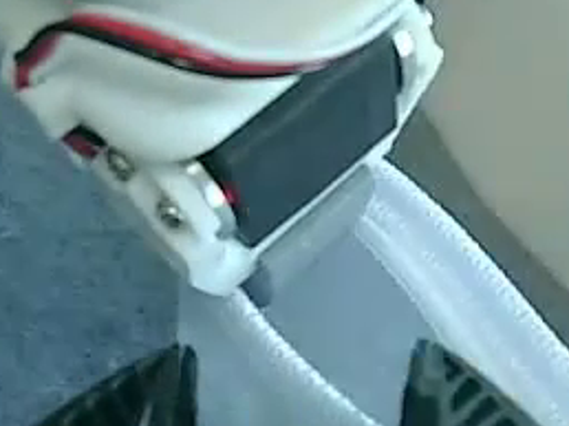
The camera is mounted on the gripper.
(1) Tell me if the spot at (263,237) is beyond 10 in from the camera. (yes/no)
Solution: no
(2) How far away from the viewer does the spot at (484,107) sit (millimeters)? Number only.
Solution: 728
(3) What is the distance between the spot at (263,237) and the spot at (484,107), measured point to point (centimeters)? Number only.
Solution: 61
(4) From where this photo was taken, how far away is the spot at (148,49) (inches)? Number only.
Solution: 5
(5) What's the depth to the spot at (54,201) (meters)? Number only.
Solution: 0.49
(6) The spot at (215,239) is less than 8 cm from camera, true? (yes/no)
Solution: no
